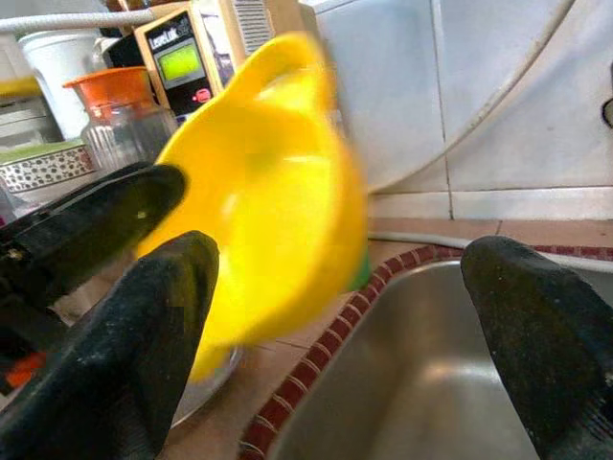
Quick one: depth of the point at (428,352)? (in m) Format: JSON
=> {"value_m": 0.425}
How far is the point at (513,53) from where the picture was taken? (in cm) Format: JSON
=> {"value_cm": 37.8}
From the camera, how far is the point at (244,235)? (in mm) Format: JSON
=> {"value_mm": 175}
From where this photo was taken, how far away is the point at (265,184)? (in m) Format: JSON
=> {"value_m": 0.176}
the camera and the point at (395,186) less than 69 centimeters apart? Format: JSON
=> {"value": true}
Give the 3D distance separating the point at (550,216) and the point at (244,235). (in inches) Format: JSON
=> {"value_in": 14.9}
